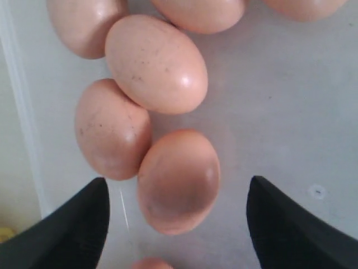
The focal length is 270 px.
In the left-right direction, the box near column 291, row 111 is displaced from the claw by 2.4 inches right.
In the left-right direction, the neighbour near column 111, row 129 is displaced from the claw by 1.3 inches left.
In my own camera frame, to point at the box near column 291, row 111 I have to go up.
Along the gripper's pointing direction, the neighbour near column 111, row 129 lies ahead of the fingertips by 1.2 inches.
